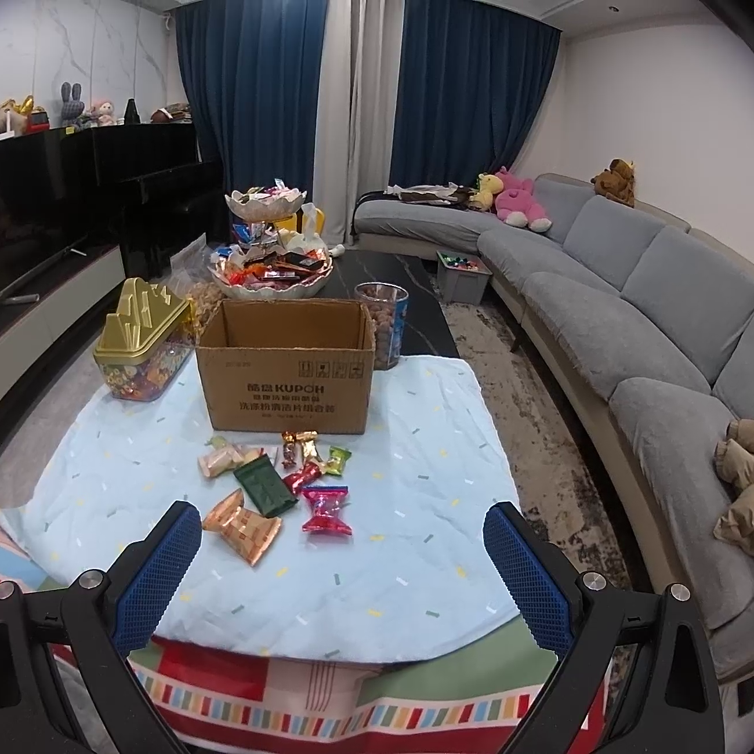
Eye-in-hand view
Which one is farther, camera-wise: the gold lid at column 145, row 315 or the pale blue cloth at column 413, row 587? gold lid
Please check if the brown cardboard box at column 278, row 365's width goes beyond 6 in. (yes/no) Yes
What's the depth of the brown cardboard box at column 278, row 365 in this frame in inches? 17.5
